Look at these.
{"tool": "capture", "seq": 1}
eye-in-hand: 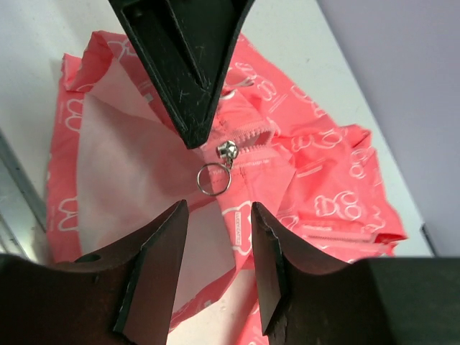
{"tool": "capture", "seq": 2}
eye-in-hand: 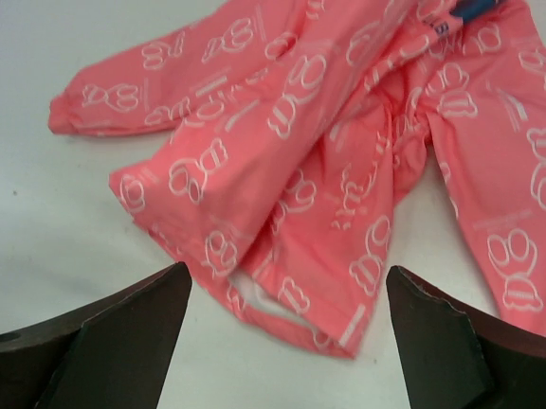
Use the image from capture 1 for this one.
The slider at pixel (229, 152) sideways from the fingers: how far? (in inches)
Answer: right: 0.2 inches
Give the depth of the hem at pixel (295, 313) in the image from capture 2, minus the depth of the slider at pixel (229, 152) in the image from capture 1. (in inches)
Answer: 6.7 inches
